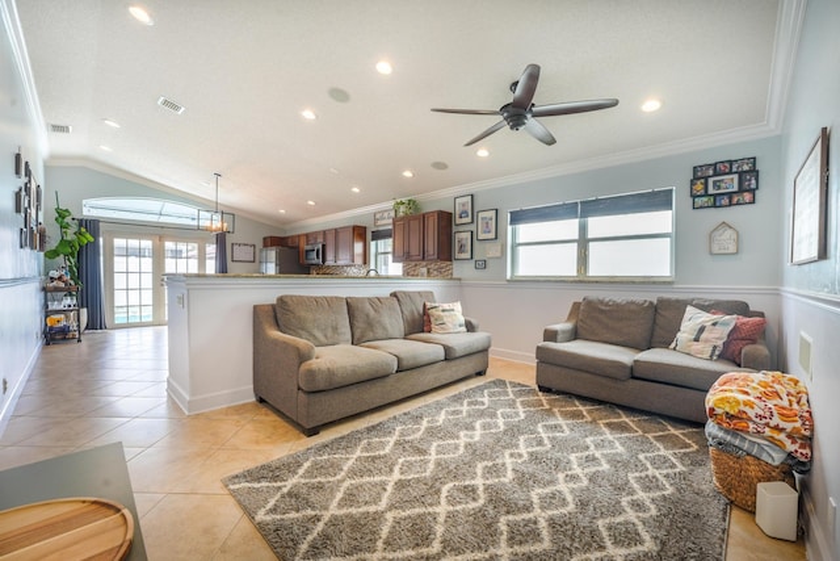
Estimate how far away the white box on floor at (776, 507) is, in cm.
149.9
